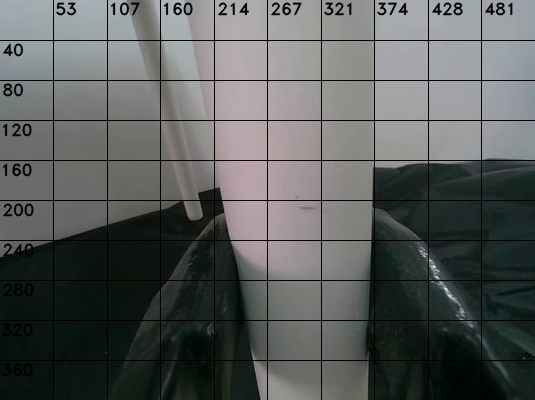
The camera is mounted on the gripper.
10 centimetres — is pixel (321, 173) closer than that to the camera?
Yes.
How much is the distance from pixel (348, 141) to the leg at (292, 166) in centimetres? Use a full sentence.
The 3D distance between pixel (348, 141) and the leg at (292, 166) comes to 1.1 centimetres.
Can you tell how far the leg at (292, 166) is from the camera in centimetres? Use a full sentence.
The distance between the lens and the leg at (292, 166) is 6.2 centimetres.
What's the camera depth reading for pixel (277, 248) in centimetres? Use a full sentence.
The distance between the lens and pixel (277, 248) is 6.6 centimetres.
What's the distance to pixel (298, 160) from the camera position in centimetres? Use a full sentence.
In this image, the depth of pixel (298, 160) is roughly 6.1 centimetres.
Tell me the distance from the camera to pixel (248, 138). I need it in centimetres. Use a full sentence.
From where the picture was taken, pixel (248, 138) is about 6.3 centimetres away.
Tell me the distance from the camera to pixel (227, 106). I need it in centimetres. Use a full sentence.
As far as I can tell, pixel (227, 106) is 6.3 centimetres from the camera.
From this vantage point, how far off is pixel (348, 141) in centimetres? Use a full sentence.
Pixel (348, 141) sits 6.2 centimetres from the camera.
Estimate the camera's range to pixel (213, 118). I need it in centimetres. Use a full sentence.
From the viewpoint of this photo, pixel (213, 118) is 6.8 centimetres away.
